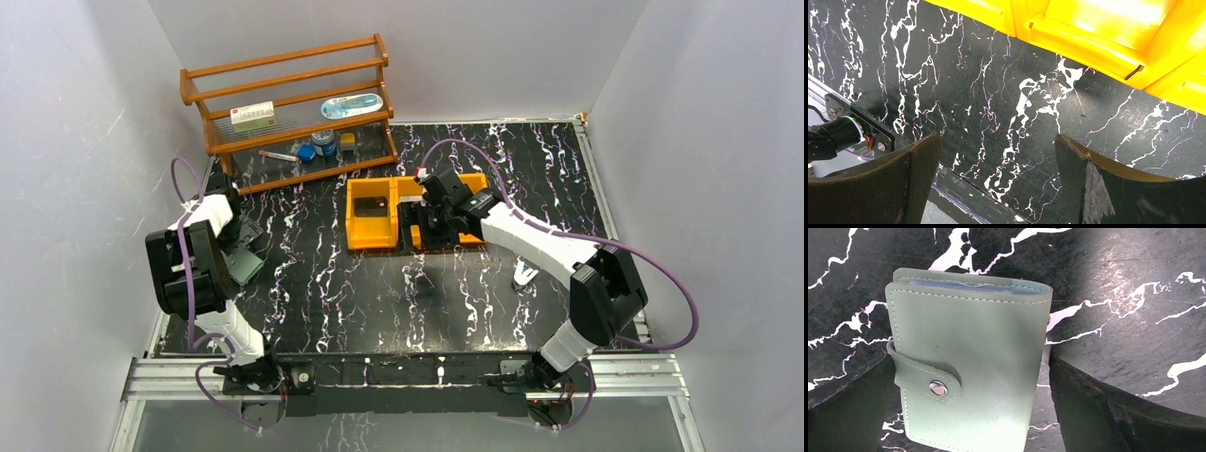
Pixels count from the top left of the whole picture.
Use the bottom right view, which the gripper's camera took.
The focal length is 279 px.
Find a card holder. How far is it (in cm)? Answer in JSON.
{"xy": [973, 335], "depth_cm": 12.3}
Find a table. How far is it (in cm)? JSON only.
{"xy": [1156, 269], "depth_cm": 12.0}
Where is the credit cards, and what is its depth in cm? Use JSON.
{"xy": [964, 286], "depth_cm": 12.2}
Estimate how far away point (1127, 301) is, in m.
0.13
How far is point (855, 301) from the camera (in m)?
0.15
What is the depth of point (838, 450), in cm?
8.9
